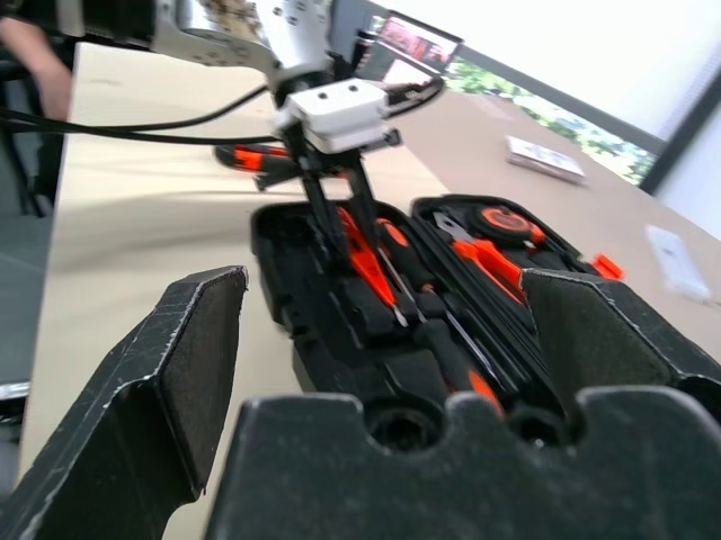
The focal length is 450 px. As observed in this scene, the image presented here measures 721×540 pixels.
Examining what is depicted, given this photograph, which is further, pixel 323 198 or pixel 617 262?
pixel 617 262

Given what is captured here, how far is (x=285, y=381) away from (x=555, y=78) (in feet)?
3.071

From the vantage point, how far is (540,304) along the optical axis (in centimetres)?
9.4

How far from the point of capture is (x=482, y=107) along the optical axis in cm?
96.5

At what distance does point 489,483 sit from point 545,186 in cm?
67.5

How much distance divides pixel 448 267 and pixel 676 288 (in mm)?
323

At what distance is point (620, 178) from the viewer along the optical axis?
81.1 centimetres

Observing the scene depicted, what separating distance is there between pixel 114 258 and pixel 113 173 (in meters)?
0.117

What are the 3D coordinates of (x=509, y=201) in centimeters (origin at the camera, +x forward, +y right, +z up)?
(46.6, 16.3, 6.9)

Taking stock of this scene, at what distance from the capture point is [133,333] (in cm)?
6.5

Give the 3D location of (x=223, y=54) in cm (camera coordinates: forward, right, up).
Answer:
(28.9, -8.6, 14.0)

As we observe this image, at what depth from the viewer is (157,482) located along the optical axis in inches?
2.44

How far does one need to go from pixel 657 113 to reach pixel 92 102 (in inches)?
35.93

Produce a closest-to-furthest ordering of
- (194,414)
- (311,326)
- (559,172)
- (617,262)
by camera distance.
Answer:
(194,414), (311,326), (617,262), (559,172)

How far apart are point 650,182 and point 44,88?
114.7cm

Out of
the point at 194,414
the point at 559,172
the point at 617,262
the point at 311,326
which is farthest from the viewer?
the point at 559,172

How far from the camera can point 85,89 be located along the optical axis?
1.637 feet

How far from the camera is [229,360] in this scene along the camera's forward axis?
0.291 feet

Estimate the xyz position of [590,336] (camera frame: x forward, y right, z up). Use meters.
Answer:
(0.075, 0.040, -0.012)

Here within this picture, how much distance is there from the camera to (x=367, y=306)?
297 millimetres

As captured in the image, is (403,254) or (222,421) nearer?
(222,421)

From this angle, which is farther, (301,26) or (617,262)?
(617,262)

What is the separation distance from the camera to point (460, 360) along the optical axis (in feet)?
0.906
